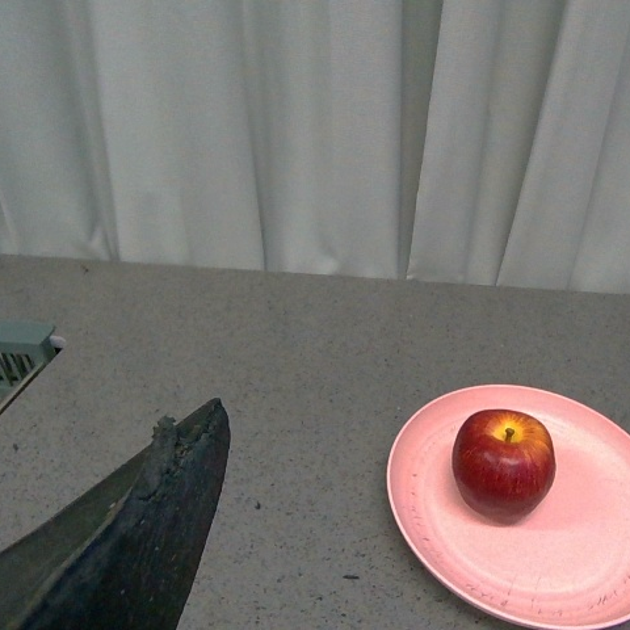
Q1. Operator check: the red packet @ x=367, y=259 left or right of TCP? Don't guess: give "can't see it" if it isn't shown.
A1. can't see it

Q2. Is a plate in the frame? (Y/N)
A2. Y.

Q3. From the tips of the fingers, how far is it to the apple? Don't guess: give "can't see it" if it isn't shown.
A3. ~29.0 cm.

